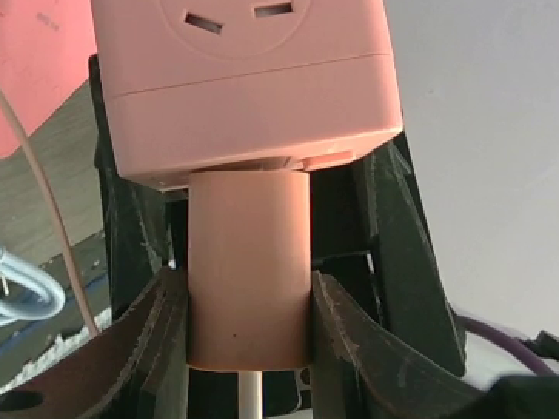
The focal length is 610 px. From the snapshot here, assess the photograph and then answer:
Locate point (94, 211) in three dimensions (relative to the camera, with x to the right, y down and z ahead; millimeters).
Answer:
(-142, 2, 459)

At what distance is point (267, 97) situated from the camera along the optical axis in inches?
4.61

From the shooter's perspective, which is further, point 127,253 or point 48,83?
point 48,83

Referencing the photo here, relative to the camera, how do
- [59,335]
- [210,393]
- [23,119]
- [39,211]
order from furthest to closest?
[59,335], [39,211], [23,119], [210,393]

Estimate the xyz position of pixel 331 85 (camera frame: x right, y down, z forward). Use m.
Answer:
(0.010, -0.024, 0.118)

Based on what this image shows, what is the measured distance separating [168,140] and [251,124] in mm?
16

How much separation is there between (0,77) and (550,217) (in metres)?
0.72

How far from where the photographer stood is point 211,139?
11.7 cm

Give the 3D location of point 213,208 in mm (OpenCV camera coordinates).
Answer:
(-14, 0, 128)

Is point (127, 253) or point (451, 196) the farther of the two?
point (451, 196)

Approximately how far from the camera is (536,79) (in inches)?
29.01

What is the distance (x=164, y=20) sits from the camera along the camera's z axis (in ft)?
0.38

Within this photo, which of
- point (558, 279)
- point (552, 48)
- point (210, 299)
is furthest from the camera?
point (558, 279)

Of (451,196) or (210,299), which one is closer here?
(210,299)

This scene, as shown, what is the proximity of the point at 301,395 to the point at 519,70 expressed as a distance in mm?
648

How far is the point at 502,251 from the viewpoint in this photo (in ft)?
2.76

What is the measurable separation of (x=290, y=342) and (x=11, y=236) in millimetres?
307

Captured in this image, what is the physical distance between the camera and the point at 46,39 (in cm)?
25.8

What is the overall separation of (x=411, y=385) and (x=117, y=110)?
0.08 m

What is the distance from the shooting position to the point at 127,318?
0.10 meters

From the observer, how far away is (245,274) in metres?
0.13

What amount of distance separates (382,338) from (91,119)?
33.9 centimetres

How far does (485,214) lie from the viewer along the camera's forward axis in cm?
83.6
